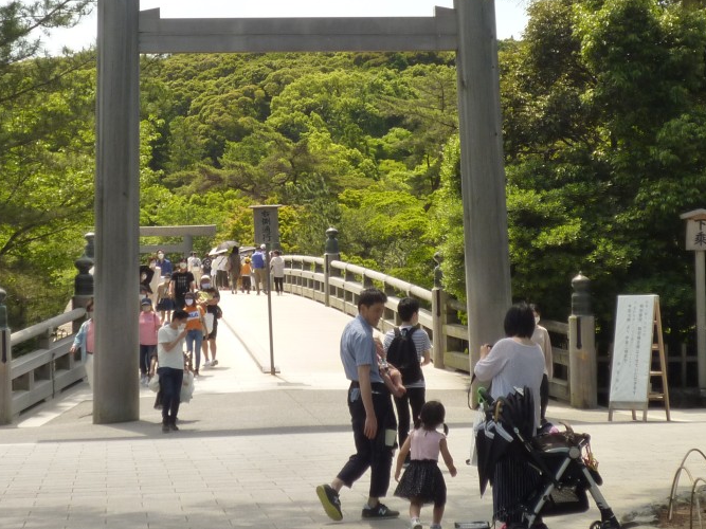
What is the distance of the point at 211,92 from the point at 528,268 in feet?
197

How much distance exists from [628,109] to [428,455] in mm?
12036

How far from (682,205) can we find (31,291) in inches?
510

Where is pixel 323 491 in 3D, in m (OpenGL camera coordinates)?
(-0.20, -1.51, -8.14)

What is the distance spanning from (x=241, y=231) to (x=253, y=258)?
57.4 feet

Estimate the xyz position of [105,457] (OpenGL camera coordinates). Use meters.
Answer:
(-2.38, -1.86, -11.63)

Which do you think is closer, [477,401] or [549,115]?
[477,401]

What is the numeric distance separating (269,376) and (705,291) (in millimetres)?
6484

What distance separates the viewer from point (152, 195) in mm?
35815

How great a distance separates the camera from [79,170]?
85.5 ft

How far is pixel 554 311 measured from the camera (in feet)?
59.6

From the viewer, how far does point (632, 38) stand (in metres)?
18.2

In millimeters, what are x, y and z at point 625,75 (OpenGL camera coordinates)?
(4016, 2797, -18070)

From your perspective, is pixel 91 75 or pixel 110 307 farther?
pixel 91 75

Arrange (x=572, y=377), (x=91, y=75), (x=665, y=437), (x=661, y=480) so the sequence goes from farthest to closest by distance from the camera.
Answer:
(x=91, y=75)
(x=572, y=377)
(x=665, y=437)
(x=661, y=480)

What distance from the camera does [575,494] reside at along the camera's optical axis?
7365 mm

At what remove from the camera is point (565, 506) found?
7329 millimetres

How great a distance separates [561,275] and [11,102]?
12245 millimetres

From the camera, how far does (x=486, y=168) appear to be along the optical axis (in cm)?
1465

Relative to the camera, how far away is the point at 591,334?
15.6m

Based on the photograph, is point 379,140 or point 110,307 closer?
point 110,307

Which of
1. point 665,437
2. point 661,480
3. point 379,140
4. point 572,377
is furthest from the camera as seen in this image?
point 379,140

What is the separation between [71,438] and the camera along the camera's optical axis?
43.2ft
